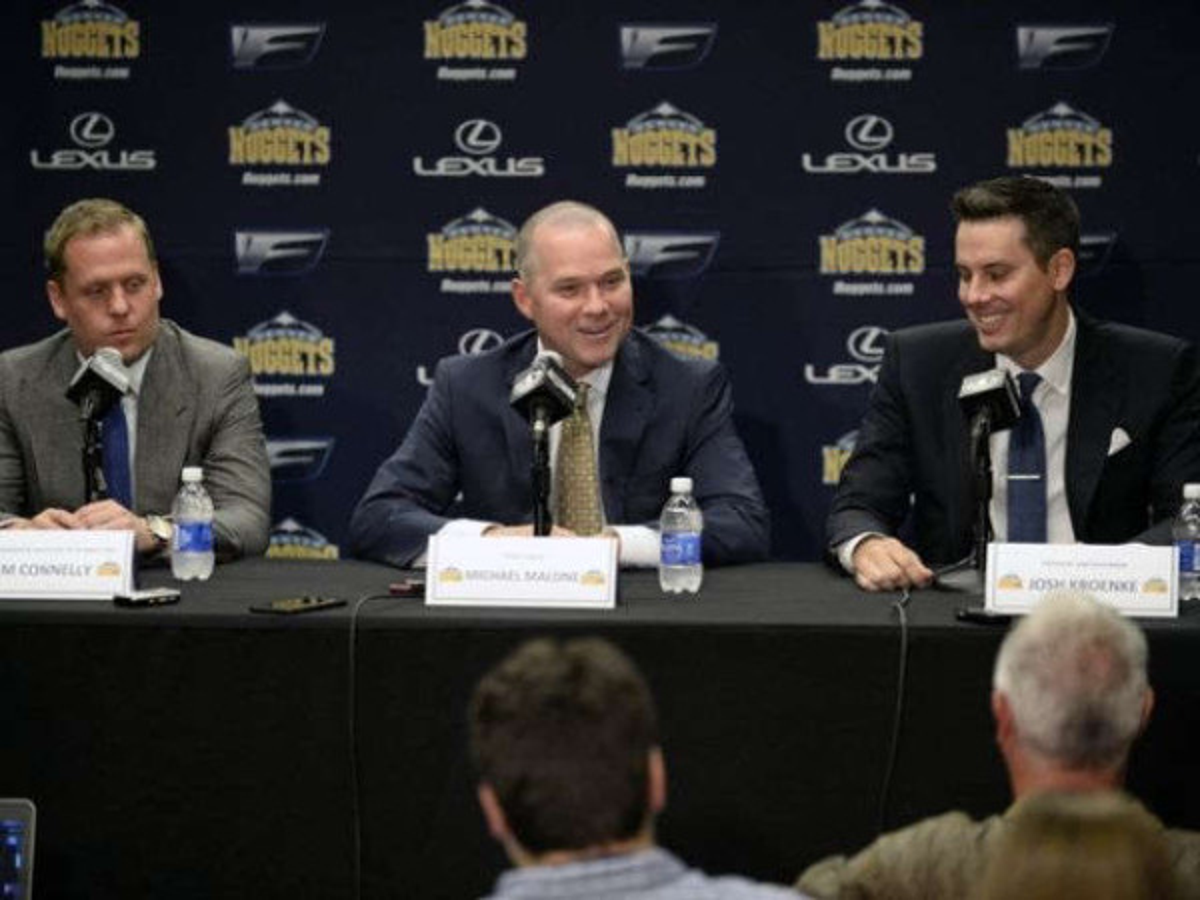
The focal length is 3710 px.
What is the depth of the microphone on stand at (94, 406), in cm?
723.8
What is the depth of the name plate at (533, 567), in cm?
671.5
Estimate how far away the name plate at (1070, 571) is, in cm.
657.0
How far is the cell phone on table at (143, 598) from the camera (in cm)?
680.1
